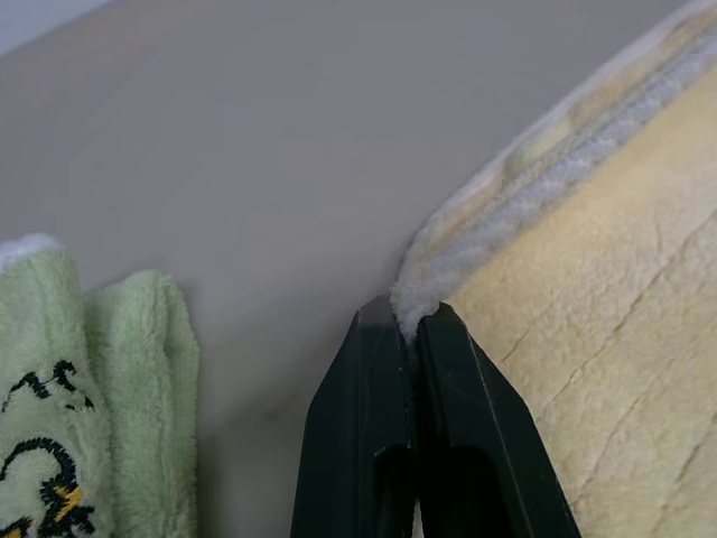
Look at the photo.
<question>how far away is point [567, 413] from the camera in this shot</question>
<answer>93 mm</answer>
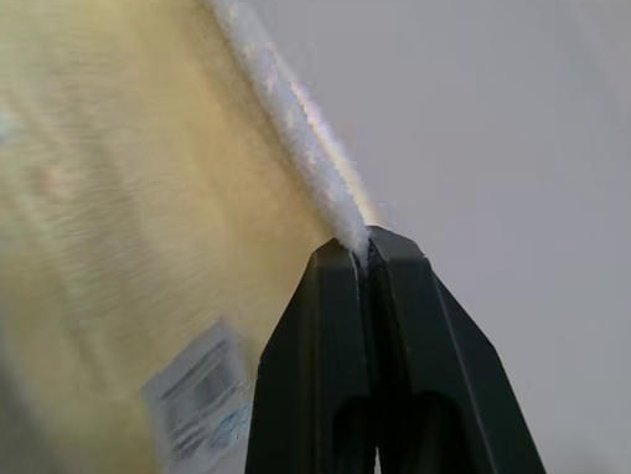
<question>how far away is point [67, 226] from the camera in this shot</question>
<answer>123 mm</answer>
